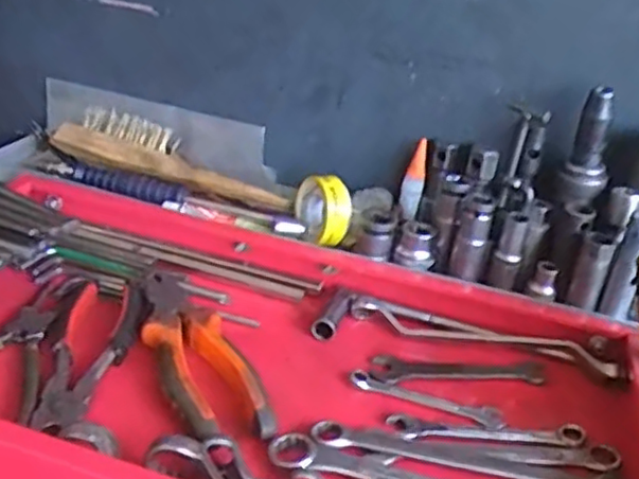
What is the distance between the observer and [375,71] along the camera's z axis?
55.8 centimetres

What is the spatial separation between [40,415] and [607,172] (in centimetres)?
40.5

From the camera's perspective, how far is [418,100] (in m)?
0.552

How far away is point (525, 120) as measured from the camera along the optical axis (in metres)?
0.486

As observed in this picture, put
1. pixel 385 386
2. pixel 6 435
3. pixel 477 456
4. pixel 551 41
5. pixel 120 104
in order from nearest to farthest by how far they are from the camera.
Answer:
pixel 6 435 < pixel 477 456 < pixel 385 386 < pixel 551 41 < pixel 120 104

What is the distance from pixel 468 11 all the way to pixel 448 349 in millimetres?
248

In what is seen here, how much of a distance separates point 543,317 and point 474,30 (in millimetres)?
217

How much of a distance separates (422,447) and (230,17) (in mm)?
384

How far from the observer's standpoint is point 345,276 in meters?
0.525

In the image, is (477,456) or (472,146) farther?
(472,146)

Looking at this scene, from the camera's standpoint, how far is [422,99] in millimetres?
550

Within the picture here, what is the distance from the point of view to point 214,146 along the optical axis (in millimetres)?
608

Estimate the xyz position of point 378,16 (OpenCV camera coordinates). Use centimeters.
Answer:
(4.6, -17.2, 53.9)

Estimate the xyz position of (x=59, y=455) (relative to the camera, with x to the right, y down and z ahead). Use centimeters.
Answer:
(-12.1, 10.1, 32.6)

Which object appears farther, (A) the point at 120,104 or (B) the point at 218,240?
(A) the point at 120,104

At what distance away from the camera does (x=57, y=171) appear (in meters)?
0.583

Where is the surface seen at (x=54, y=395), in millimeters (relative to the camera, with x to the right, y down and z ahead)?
(-149, 88, 391)

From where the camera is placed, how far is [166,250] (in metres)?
0.548

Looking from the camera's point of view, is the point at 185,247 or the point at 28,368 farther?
the point at 185,247

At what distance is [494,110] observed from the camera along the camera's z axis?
0.535 meters

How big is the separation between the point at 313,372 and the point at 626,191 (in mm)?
255

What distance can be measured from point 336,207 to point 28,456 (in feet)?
0.913

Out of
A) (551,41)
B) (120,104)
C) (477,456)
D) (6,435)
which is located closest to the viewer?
(6,435)
